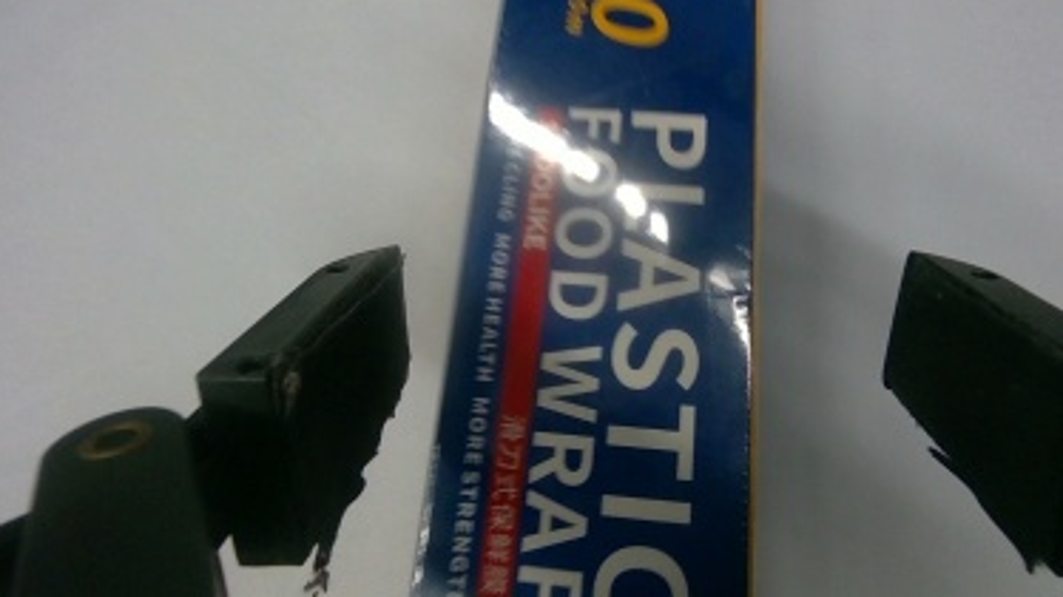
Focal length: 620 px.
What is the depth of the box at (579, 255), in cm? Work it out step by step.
Actual span ≈ 5.0 cm
Edge pixels: (465, 253), (749, 258)
Span in pixels = √((749 − 465)² + (258 − 253)²) = 284 px
Distance = focal length × actual span / span in pixels = 620 × 5.0 / 284 = 10.9 cm
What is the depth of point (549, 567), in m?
0.09
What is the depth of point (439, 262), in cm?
16.7
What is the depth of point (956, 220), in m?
0.16
